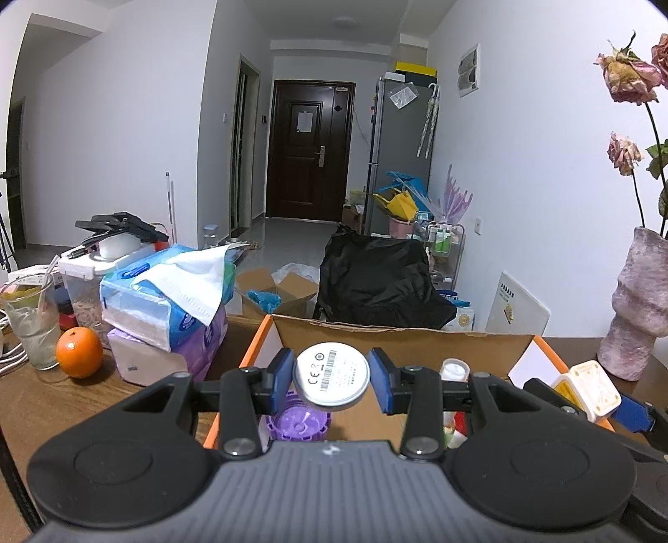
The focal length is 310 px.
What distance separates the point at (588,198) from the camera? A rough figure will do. The camera is 0.7 metres from the point at (588,198).
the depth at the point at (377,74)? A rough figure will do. Roughly 3.8 metres from the viewpoint.
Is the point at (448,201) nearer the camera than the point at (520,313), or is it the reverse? The point at (520,313) is closer.
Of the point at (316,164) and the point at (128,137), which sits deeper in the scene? It's the point at (316,164).
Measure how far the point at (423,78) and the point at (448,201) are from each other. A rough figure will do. Just about 1.3 metres.
